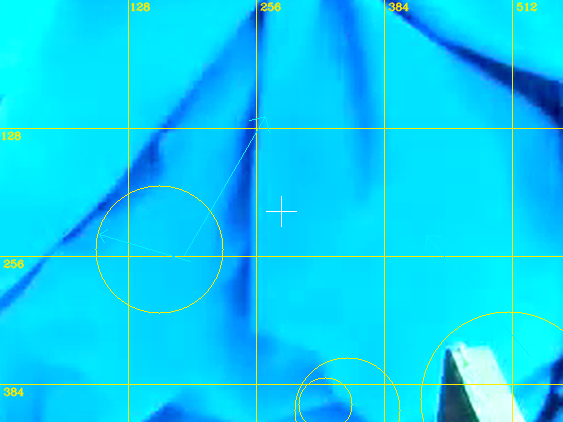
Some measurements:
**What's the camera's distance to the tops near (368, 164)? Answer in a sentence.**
Along the camera's viewing axis, the tops near (368, 164) is 0.19 meters out.

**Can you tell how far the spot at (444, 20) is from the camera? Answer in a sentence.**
The spot at (444, 20) appears at a camera distance of 0.19 meters.

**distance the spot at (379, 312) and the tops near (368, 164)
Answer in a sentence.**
Between the spot at (379, 312) and the tops near (368, 164), the distance is 0.04 meters.

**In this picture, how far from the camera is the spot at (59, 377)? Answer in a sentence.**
From where the picture was taken, the spot at (59, 377) is about 0.21 meters away.

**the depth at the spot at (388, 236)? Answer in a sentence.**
Seen from the camera, the spot at (388, 236) lies at a depth of 0.19 meters.

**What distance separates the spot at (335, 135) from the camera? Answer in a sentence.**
The distance from the camera to the spot at (335, 135) is 0.18 meters.

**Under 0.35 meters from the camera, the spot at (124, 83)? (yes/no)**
Yes.

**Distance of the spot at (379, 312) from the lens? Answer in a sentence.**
The spot at (379, 312) is at a depth of 0.19 meters.

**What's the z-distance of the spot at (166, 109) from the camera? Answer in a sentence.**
The spot at (166, 109) appears at a camera distance of 0.18 meters.

